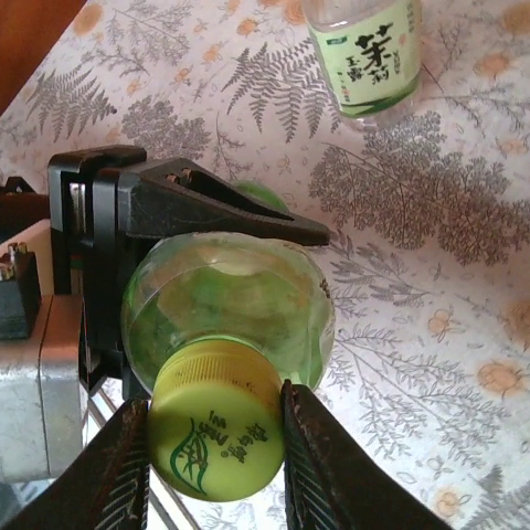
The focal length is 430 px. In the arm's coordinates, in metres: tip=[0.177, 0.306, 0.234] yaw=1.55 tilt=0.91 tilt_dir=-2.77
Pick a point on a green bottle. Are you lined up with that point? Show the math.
Green bottle: at (230, 299)
Spot straight below the gripper: (212, 412)
Error right in the picture ~ -0.001 m
Error up in the picture ~ 0.029 m
Picture right, in the arm's axes = (cos(yaw), sin(yaw)) = (cos(1.55), sin(1.55)) = (0.021, 1.000)
Picture up, in the arm's axes = (-sin(yaw), cos(yaw)) = (-1.000, 0.021)
Move = error right * picture right + error up * picture up = -0.001 * (0.021, 1.000) + 0.029 * (-1.000, 0.021) = (-0.029, 0.000) m
Goal = tip + move = (0.177, 0.306) + (-0.029, 0.000) = (0.148, 0.306) m
Length of the move = sqrt((-0.029)**2 + 0.000**2) = 0.029 m
Lined up (within 0.02 m)? 0.029 >= 0.02, so no
